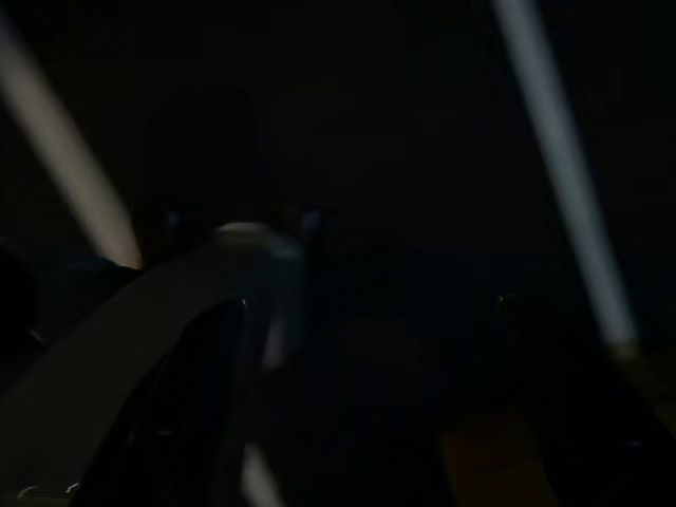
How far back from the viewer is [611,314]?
66.6 centimetres

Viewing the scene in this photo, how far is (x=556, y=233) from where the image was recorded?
0.653 metres

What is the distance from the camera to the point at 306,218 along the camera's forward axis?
0.648 meters

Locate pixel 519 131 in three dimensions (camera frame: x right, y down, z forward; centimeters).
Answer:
(26.8, -17.2, 62.3)

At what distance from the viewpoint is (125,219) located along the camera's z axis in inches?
25.73

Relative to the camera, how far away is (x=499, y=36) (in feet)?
1.972

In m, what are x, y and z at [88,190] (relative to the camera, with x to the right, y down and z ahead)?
(-0.379, -0.088, 0.649)

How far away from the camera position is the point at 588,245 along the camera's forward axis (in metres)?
0.652

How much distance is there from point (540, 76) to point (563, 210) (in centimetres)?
20.0

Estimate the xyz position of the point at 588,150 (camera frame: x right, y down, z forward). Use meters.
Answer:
(0.371, -0.144, 0.622)

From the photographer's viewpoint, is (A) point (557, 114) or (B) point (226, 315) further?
(A) point (557, 114)

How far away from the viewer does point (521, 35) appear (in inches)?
23.55

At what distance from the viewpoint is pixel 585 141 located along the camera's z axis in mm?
620

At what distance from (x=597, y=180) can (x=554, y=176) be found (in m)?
0.064

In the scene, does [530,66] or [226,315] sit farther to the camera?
[530,66]

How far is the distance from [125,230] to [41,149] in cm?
17.4

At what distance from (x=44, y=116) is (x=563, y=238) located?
0.810 m

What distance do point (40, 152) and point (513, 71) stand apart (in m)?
0.714

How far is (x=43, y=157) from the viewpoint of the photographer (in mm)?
647

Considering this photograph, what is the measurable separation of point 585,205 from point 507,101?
0.198m

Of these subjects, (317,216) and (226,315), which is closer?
(226,315)
